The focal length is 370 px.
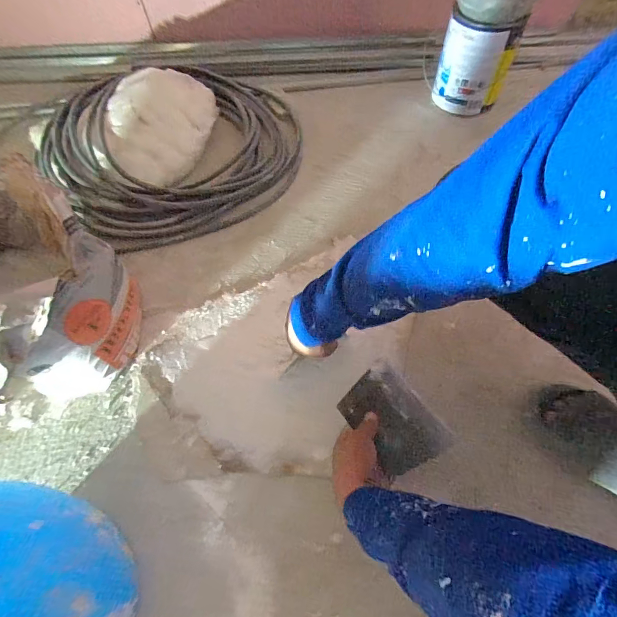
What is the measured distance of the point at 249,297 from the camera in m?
0.709

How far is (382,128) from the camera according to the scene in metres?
0.968

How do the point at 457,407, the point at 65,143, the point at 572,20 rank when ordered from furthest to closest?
1. the point at 572,20
2. the point at 65,143
3. the point at 457,407

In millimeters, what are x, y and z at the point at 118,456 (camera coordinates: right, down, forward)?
(-296, 230, 575)

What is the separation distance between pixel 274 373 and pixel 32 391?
0.420 metres

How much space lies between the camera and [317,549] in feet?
1.665

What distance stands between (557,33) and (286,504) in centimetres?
145.2

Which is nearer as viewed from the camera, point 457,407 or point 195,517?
point 195,517

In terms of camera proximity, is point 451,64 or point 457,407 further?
point 451,64

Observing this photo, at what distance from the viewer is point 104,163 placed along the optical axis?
80.8cm

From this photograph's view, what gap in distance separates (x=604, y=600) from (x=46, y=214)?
615mm

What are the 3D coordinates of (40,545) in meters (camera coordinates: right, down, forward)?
(-0.275, 0.244, 0.380)

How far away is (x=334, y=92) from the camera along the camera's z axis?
103.5cm

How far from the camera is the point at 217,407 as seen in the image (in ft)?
1.992

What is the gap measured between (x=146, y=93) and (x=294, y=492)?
0.869 m

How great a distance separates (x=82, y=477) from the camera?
574mm

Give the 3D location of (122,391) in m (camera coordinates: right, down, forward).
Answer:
(-0.320, 0.143, 0.635)

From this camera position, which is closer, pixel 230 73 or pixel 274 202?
pixel 274 202

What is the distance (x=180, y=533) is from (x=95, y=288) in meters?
0.369

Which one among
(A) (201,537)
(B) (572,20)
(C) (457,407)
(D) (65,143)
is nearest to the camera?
(A) (201,537)

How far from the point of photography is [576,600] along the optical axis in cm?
18.7

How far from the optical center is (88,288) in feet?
1.700

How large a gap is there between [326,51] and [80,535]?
1.231 m
